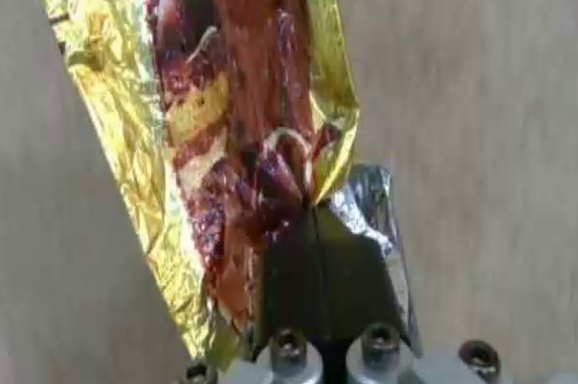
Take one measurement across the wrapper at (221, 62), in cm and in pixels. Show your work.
True size ≈ 7.2 cm
Opposite edges: (87, 106), (339, 25)
Apparent size = √((339 − 87)² + (106 − 25)²) = 265 px
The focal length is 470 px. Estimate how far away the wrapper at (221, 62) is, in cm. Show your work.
Depth = focal length × true size ÷ apparent size = 470 × 7.2 ÷ 265 = 12.8 cm
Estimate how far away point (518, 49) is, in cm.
23.5
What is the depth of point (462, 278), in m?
0.196
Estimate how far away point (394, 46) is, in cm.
22.2
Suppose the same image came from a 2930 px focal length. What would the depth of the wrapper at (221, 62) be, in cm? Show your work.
Depth = focal length × true size ÷ apparent size = 2930 × 7.2 ÷ 265 = 79.6 cm
